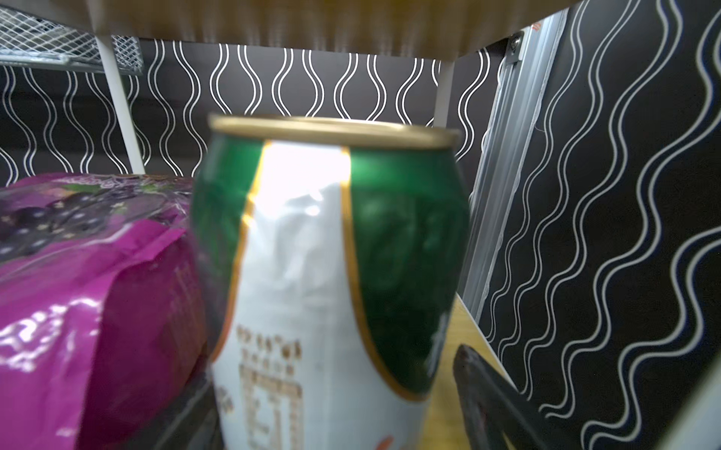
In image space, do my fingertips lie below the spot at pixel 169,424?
no
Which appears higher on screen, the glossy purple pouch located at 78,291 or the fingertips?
the glossy purple pouch located at 78,291
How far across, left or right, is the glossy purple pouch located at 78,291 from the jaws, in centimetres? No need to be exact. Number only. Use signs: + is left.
7
